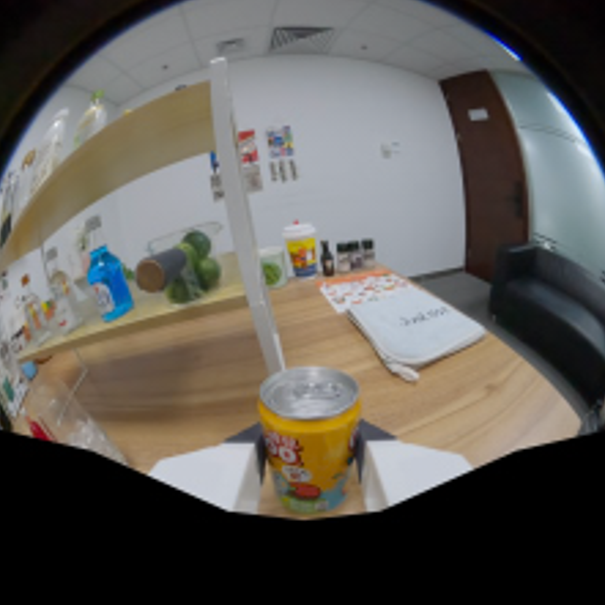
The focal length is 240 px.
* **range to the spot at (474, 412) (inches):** 7.6
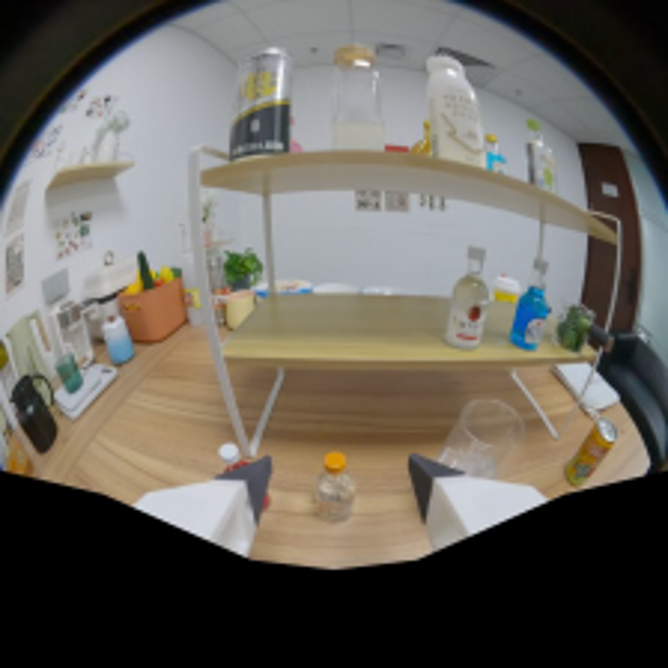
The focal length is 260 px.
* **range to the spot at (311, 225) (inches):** 73.6
